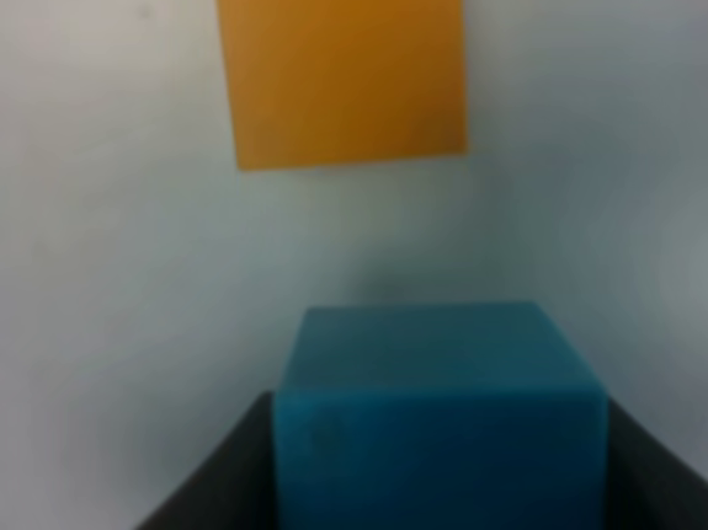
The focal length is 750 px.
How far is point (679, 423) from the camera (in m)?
0.111
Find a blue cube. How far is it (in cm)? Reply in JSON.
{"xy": [437, 413], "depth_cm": 9.9}
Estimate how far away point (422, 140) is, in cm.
13.7
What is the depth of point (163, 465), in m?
0.104
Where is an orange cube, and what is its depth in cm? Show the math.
Position in the image: (340, 51)
Edge pixels: (225, 55), (463, 46)
Size in pixels = sqrt((463 - 225)^2 + (55 - 46)^2) = 238 px
Actual size: about 4.2 cm
Distance from the camera = focal length * actual size / size in pixels = 750 * 4.2 / 238 = 13.2 cm
